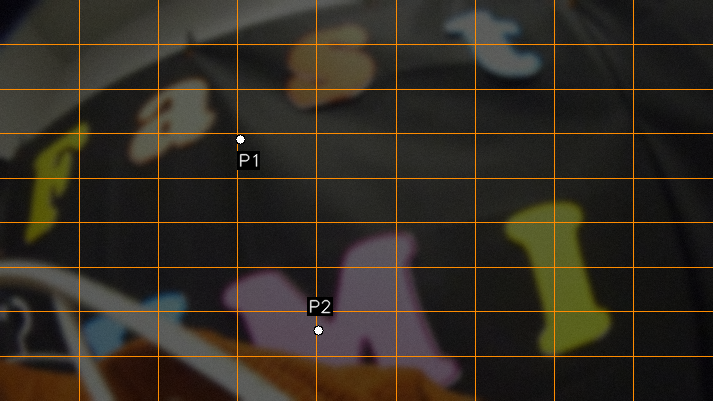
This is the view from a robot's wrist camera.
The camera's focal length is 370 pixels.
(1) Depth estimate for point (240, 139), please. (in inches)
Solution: approximately 27.6 inches
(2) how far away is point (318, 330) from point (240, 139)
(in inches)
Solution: approximately 17.5 inches
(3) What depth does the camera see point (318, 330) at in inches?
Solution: approximately 20.8 inches
